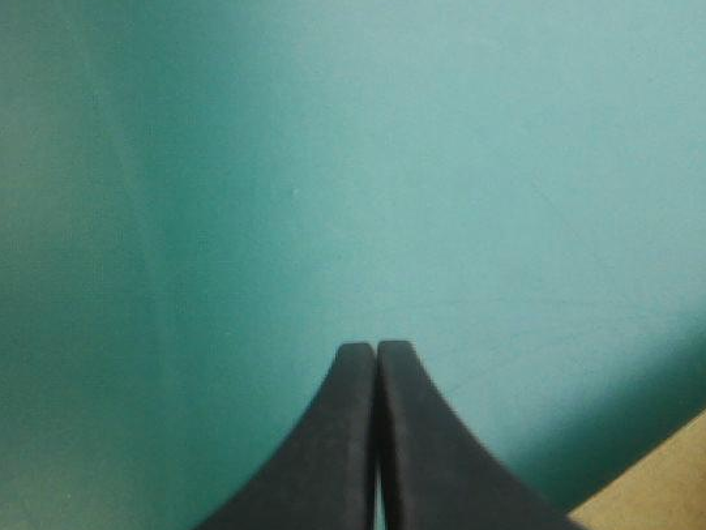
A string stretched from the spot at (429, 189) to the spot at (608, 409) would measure 140 millimetres.
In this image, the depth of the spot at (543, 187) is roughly 349 millimetres.
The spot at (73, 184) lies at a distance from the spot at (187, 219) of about 57 millimetres.
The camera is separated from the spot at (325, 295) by 320 millimetres.
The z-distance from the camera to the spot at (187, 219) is 319 millimetres.
